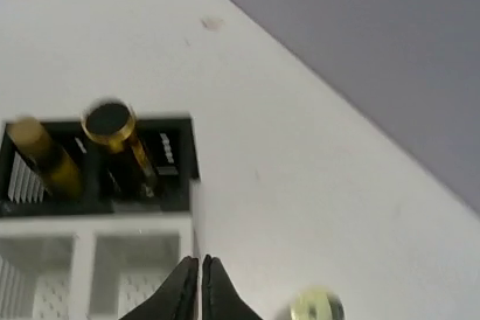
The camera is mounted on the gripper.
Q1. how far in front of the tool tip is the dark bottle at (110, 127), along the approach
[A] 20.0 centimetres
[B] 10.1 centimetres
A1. A

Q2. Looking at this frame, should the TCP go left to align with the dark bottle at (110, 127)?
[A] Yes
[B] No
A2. A

